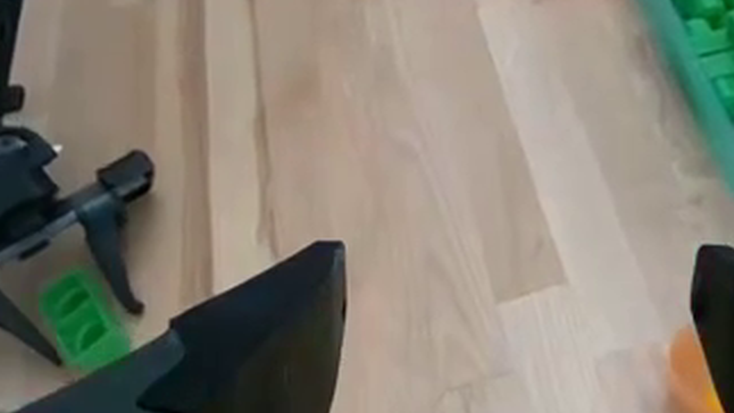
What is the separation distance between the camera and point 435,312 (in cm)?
48.5

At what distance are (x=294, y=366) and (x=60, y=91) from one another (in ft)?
2.13

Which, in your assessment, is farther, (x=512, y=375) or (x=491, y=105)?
(x=491, y=105)

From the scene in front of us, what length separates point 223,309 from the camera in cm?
8.3

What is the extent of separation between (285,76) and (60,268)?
22.2cm

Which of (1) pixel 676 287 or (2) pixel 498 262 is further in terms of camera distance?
(2) pixel 498 262

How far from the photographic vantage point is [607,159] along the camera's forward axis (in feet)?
1.65

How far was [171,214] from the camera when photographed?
1.888 feet

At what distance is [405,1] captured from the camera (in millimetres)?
623

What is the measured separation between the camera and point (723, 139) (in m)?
0.44

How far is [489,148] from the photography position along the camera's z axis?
20.93 inches

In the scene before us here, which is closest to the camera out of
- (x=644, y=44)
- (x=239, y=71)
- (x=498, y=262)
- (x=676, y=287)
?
(x=676, y=287)

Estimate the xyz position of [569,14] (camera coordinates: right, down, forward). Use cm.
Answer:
(16.5, -15.6, 57.2)

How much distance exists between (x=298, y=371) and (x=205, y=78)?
57.8 cm

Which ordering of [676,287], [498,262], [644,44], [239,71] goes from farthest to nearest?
1. [239,71]
2. [644,44]
3. [498,262]
4. [676,287]

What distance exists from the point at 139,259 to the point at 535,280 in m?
0.29

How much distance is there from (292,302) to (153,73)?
0.61m

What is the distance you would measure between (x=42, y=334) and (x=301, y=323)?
1.583ft

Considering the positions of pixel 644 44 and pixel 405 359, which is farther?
pixel 644 44

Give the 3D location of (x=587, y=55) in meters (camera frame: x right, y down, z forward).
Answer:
(0.172, -0.118, 0.548)

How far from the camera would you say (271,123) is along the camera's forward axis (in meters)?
0.59

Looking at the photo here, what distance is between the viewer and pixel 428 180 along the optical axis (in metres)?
0.53

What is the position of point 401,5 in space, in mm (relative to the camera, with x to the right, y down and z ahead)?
(30, -173, 621)
